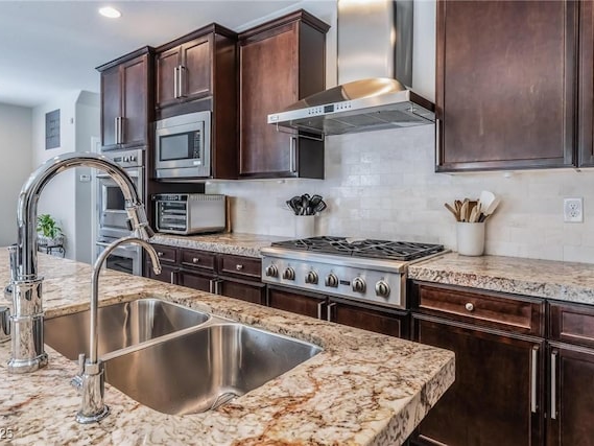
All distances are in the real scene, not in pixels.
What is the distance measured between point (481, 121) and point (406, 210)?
2.36 ft

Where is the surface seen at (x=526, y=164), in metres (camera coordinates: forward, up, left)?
(1.81, 0.26, -1.03)

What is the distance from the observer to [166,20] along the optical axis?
9.81ft

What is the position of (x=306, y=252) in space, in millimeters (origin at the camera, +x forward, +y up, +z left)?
(2125, -157, -50)

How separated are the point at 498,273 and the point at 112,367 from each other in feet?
4.88

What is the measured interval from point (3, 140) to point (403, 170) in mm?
5833

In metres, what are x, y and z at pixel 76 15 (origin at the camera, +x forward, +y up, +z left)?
(2.94, 1.56, 1.65)

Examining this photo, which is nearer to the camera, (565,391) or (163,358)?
(163,358)

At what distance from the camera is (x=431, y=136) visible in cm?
237

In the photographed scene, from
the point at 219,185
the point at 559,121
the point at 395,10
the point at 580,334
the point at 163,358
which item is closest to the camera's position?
the point at 163,358

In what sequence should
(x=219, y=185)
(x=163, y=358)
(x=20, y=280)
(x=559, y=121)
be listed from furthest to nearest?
(x=219, y=185)
(x=559, y=121)
(x=163, y=358)
(x=20, y=280)

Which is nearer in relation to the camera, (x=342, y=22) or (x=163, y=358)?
(x=163, y=358)

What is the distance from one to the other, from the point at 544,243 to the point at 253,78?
2.11m

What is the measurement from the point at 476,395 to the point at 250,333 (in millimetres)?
1140

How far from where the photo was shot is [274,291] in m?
2.28

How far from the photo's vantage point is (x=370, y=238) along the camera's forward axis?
2621mm

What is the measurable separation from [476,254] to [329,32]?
1810mm

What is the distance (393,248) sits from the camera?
2.16 metres

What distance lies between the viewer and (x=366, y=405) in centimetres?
61

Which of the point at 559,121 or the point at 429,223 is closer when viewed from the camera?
the point at 559,121

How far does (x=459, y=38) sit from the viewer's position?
198 centimetres

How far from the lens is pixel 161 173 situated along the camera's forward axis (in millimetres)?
3226

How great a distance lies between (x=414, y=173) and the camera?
243 centimetres
